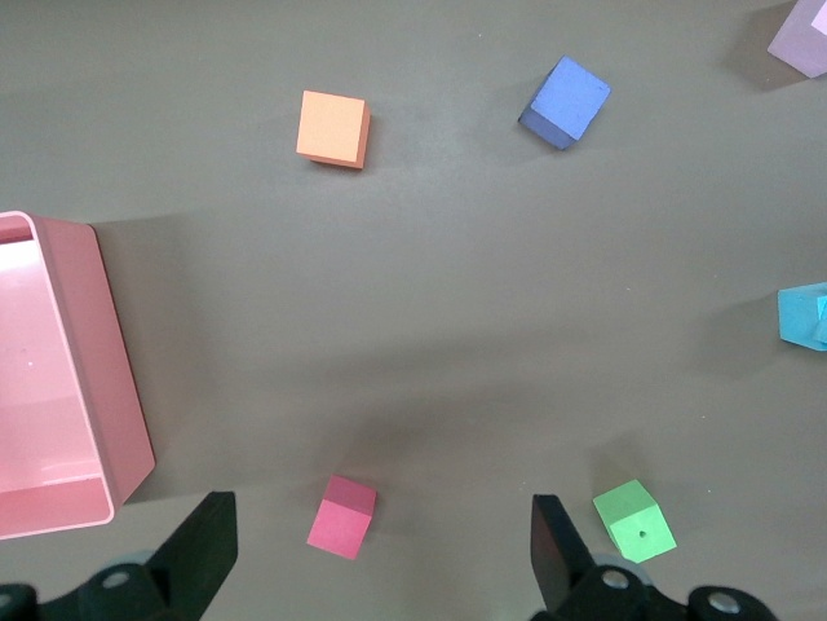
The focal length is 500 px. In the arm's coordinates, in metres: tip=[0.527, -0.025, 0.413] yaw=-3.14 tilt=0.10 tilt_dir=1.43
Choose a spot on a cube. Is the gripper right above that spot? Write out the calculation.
Cube: at (334, 122)
Spot straight below the gripper: (414, 300)
Error right in the picture ≈ -0.073 m
Error up in the picture ≈ 0.187 m
Picture right, in the arm's axes = (cos(yaw), sin(yaw)) = (cos(-3.14), sin(-3.14)) = (-1.000, -0.002)
Picture up, in the arm's axes = (-sin(yaw), cos(yaw)) = (0.002, -1.000)
Move = error right × picture right + error up × picture up = -0.073 × (-1.000, -0.002) + 0.187 × (0.002, -1.000) = (0.073, -0.187) m
Goal = tip + move = (0.527, -0.025) + (0.073, -0.187) = (0.600, -0.212) m
Distance to move = √(0.073² + (-0.187)²) = 0.201 m
Lined up (within 0.02 m)? 0.201 ≥ 0.02, so no
